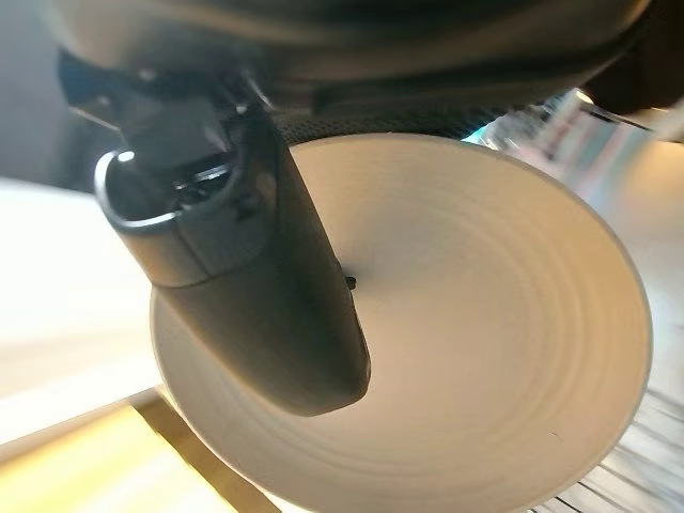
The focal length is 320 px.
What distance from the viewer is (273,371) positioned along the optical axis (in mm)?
73

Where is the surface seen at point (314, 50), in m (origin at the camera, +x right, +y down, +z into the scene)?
(-0.005, -0.042, 0.062)

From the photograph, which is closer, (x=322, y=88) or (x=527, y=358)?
(x=322, y=88)

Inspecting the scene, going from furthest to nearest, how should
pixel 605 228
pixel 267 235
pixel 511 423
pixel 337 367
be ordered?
1. pixel 511 423
2. pixel 605 228
3. pixel 337 367
4. pixel 267 235

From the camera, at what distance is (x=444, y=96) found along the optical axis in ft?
0.297

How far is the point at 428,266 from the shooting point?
14.4cm

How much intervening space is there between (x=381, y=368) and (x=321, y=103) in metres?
0.128

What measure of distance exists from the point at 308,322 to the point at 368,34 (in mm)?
58

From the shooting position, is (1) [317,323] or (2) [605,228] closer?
(1) [317,323]

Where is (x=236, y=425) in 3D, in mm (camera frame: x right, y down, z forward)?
(-56, 87, 178)

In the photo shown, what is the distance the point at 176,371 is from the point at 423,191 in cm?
14.6

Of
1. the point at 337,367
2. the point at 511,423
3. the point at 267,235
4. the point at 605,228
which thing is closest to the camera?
the point at 267,235

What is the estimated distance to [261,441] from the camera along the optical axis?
0.180m

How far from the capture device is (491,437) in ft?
0.523

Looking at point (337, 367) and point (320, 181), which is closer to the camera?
point (337, 367)

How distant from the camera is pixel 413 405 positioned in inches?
6.59

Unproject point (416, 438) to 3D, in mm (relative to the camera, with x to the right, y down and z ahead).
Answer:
(41, 91, 172)

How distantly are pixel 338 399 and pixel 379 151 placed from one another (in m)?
0.081

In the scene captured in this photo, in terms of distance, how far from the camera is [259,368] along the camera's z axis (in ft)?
0.235

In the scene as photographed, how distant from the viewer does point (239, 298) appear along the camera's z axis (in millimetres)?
60

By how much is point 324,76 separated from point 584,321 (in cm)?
13.5

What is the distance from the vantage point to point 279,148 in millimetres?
61
